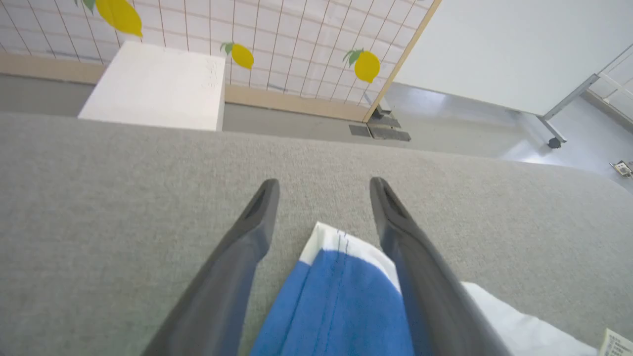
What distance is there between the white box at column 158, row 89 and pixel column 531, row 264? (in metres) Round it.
0.62 metres

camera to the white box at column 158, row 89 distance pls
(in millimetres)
486 millimetres

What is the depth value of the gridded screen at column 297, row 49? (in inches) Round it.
24 inches

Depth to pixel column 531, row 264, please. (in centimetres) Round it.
20 centimetres

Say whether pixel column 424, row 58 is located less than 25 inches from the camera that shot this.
No

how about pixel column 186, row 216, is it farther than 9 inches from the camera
No

